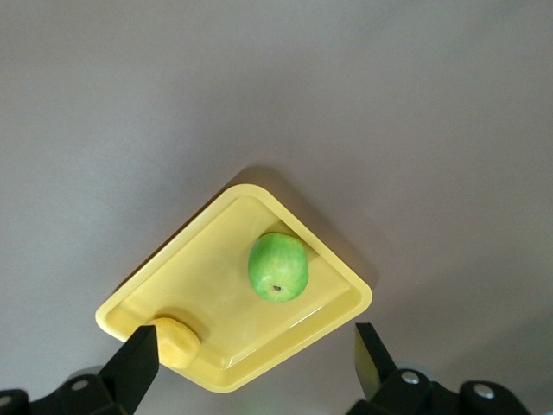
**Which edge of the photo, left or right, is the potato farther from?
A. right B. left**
A

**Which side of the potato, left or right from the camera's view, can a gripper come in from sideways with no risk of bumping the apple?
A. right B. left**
B

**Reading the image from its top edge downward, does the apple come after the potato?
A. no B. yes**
A

